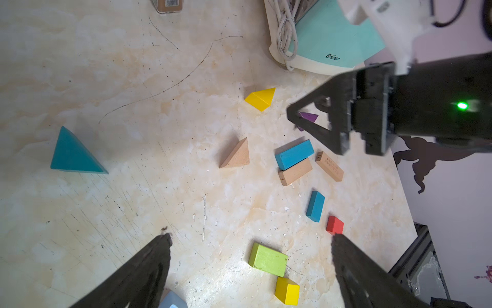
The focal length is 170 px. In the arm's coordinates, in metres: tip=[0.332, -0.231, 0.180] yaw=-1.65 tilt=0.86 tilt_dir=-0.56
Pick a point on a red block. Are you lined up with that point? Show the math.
Red block: at (335, 223)
Going straight down, the gripper lands at: (190, 217)
Gap right in the image ≈ 0.287 m
Gap up in the image ≈ -0.024 m
Image right, in the arm's axes = (cos(yaw), sin(yaw)) = (cos(-1.65), sin(-1.65)) = (-0.079, -0.997)
Image up, in the arm's axes = (-sin(yaw), cos(yaw)) = (0.997, -0.079)
Move = gap right × image right + gap up × image up = 0.287 × (-0.079, -0.997) + (-0.024) × (0.997, -0.079) = (-0.047, -0.284) m
Goal = tip + move = (0.332, -0.231) + (-0.047, -0.284) = (0.285, -0.515) m
Distance to move = √((-0.047)² + (-0.284)²) = 0.288 m
Lined up (within 0.02 m)? 0.288 ≥ 0.02, so no
